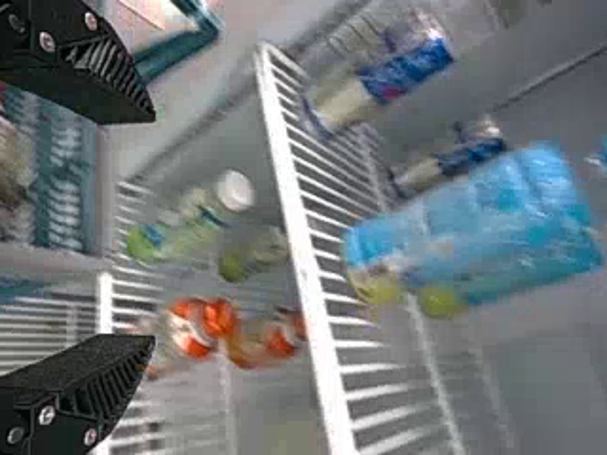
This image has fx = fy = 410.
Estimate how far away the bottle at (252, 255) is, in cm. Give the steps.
True span ≈ 4.4 cm
Edges: (247, 245), (261, 272)
Span in pixels = √((261 − 247)² + (272 − 245)²) = 30 px
Depth = focal length × true span / span in pixels = 410 × 4.4 / 30 = 60.1 cm
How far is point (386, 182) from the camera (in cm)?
47.3
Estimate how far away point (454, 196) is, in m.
0.28
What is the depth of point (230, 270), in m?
0.60
